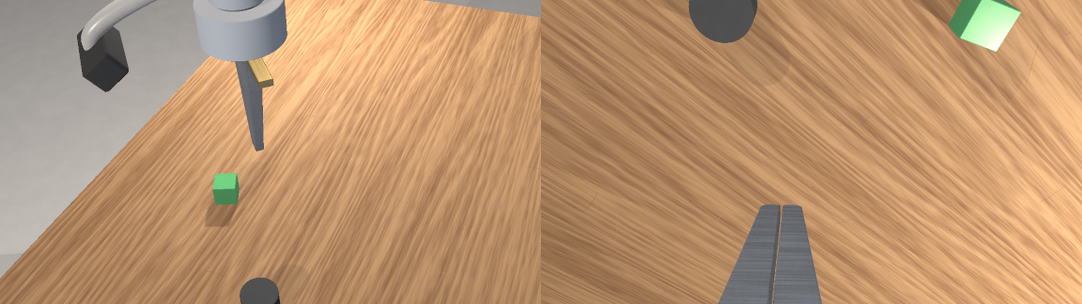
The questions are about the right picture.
distance from camera to the cylinder near (722, 18)? Answer: 25.6 cm.
distance from camera to the cube near (984, 22)? Answer: 25.0 cm.
distance from camera to the point at (740, 240)? Answer: 39.0 cm.
distance from camera to the point at (883, 22)? Answer: 27.7 cm.
distance from camera to the point at (693, 272)? Answer: 41.5 cm.
distance from camera to the point at (979, 257)? Answer: 40.1 cm.
the depth at the point at (735, 147)? Answer: 33.3 cm.
